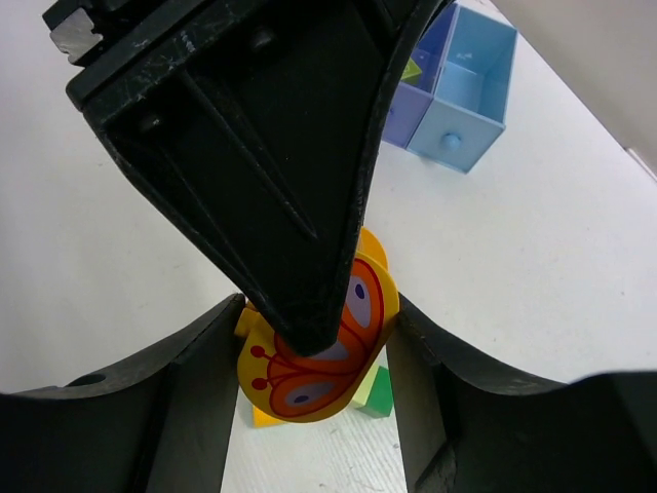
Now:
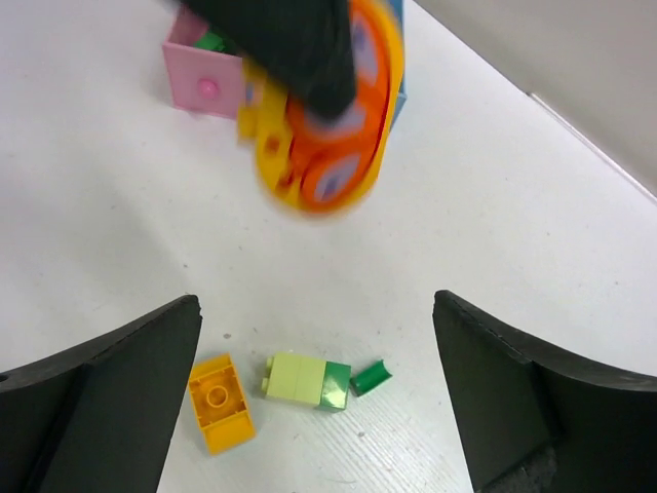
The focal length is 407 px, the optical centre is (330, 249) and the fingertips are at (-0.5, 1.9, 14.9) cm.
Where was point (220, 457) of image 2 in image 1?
[260, 431]
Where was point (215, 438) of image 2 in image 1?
[259, 413]
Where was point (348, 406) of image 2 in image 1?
[390, 415]
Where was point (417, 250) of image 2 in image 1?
[483, 279]
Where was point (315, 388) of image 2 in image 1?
[364, 390]
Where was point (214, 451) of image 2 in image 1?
[257, 424]
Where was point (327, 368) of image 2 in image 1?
[378, 375]
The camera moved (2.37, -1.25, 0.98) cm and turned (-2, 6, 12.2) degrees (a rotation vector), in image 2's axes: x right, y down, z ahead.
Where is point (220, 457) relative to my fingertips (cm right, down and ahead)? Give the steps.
Same point in image 1: (260, 431)
Lens distortion: small
Without the rotation = (260, 431) rotated by (2, -6, -12.2) degrees = (256, 433)
Parallax in x = 256 − 220 = 36 px
Pixels from centre = 256 − 330 = -74 px
Depth = (focal length × move right − pixels from centre × move ahead) ÷ parallax = (407 × 2.37 − (-74) × 0.98) ÷ 36 = (964.59 − (-72.52)) ÷ 36 = 1037.11 ÷ 36 = 28.8 cm
Right of the camera ≈ -7.9 cm
Down from the camera ≈ 14.8 cm
Offset = (right, down, depth) − fingertips = (-7.9, 14.8, 28.8) − (-0.5, 1.9, 14.9) = (-7.4, 12.9, 13.9) cm
Would closing now pinch that exact spot? no
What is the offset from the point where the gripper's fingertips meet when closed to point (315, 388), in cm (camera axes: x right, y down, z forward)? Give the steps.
Same point in image 1: (364, 390)
Lens distortion: small
Without the rotation = (364, 390) rotated by (2, -6, -12.2) degrees = (348, 368)
Parallax in x = 348 − 315 = 33 px
Pixels from centre = 348 − 330 = 18 px
Depth = (focal length × move right − pixels from centre × move ahead) ÷ parallax = (407 × 2.37 − 18 × 0.98) ÷ 33 = (964.59 − 17.64) ÷ 33 = 946.95 ÷ 33 = 28.7 cm
Right of the camera = (x − centre x) × depth ÷ focal length = (315 − 330) × 28.7 ÷ 407 = -1.1 cm
Down from the camera = (y − centre y) × depth ÷ focal length = (388 − 249) × 28.7 ÷ 407 = 9.8 cm
Offset = (right, down, depth) − fingertips = (-1.1, 9.8, 28.7) − (-0.5, 1.9, 14.9) = (-0.6, 7.9, 13.8) cm
Would closing now pinch that exact spot? no
